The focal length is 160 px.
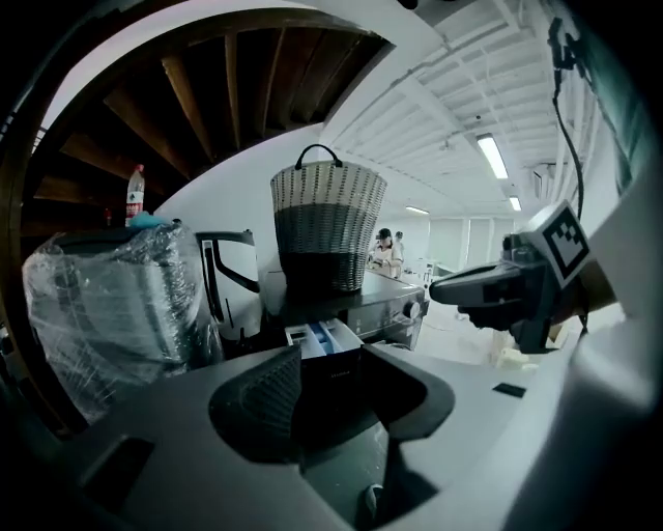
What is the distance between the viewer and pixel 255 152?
4.355ft

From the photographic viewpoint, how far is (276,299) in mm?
471

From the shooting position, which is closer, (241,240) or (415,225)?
(241,240)

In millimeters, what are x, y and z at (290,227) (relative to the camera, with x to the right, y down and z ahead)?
(-131, -130, 492)

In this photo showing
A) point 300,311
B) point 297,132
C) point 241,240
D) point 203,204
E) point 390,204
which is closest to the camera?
point 300,311

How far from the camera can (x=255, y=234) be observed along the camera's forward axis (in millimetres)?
1559

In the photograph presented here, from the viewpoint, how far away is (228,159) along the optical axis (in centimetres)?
121.9

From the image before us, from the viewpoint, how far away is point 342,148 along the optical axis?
2282mm

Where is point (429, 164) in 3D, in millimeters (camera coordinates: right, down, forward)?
(1834, -1918, 2310)

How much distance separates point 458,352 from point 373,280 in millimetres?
2031

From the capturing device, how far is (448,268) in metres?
5.175

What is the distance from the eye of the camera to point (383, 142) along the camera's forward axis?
1965 millimetres

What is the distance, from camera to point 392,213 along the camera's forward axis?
5.020 m

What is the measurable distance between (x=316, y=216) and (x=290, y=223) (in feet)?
0.303

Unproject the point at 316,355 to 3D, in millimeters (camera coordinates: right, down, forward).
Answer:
(-32, 197, 323)

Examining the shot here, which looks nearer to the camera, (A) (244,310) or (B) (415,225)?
(A) (244,310)

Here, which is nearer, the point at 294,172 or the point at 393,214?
the point at 294,172

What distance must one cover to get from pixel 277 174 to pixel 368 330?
0.597 m

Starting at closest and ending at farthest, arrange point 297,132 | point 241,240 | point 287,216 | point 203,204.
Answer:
point 287,216
point 241,240
point 203,204
point 297,132

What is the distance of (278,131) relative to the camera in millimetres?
1331

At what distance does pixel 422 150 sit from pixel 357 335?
2.938 metres

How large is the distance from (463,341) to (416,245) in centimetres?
493.7

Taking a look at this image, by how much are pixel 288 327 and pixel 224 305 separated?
0.937 metres
